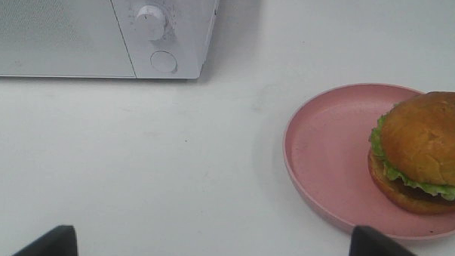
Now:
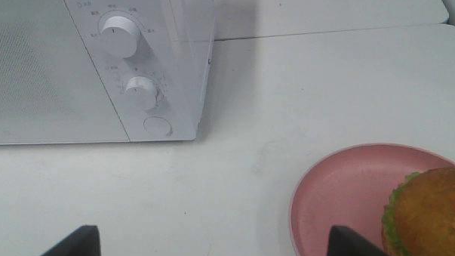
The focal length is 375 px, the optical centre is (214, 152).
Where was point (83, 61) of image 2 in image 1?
out of view
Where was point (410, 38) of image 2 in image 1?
[407, 2]
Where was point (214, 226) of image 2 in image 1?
[213, 153]
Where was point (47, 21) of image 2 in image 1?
out of view
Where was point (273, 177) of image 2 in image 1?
[271, 114]
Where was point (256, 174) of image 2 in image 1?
[255, 111]
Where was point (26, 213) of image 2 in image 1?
[35, 137]
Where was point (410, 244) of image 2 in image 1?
[392, 154]
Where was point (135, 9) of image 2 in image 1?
out of view
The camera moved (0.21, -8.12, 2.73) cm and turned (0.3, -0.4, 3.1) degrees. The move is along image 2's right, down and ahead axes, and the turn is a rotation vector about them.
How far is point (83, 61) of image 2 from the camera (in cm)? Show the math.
In image 1: out of view, so can't triangulate
Estimated depth ~ 41.0 cm
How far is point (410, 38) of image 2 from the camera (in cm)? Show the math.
In image 1: (407, 2)
Lens distortion: small
With the camera's turn undone = (407, 2) rotated by (-0.3, 0.4, -3.1) degrees = (402, -7)
Parallax in y = -7 - 38 = -45 px
Pixels from centre = -7 - 152 = -159 px
Depth = (focal length * move down - pixels from centre * move ahead) / parallax = (375 * (-8.12) - (-159) * 2.73) / (-45) = (-3045 - (-434.07)) / (-45) = -2610.93 / (-45) = 58.0 cm
